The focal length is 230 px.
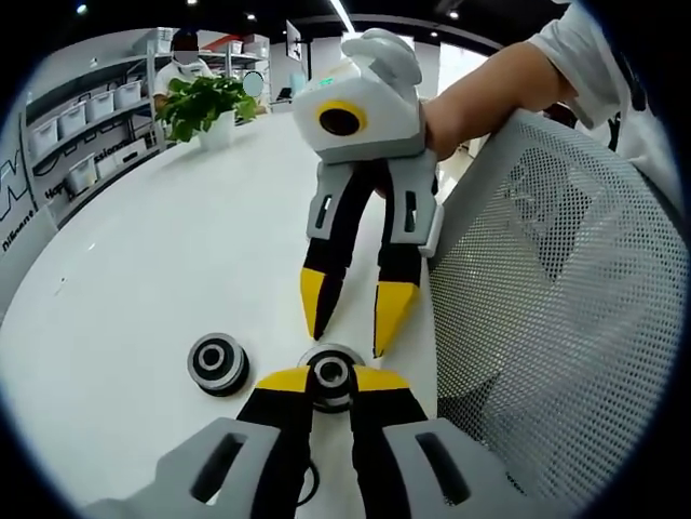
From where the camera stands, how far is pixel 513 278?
0.485 feet

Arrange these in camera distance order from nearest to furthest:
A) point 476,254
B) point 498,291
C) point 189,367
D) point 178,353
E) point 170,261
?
point 189,367 < point 178,353 < point 498,291 < point 476,254 < point 170,261

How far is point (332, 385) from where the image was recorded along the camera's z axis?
0.114 meters

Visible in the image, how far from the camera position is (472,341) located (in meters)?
0.166

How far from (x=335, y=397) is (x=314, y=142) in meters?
0.148

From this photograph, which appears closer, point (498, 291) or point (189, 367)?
point (189, 367)

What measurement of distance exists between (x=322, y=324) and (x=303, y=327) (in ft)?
0.055

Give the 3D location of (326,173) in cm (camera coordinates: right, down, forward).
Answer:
(-1.0, -6.6, 16.2)

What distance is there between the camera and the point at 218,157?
53.9 centimetres

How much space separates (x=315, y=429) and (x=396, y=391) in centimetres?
6.8

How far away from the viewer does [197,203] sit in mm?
321

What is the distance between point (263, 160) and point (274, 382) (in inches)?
19.60

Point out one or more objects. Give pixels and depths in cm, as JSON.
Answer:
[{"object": "metal wheel", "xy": [330, 366], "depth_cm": 12.5}]

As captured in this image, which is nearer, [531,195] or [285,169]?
[531,195]

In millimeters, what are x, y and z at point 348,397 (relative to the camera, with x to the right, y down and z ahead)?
(4, 75, 113)

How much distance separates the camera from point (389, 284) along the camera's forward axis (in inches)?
4.95

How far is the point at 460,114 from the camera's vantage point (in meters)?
0.161

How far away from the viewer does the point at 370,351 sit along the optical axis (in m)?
0.151
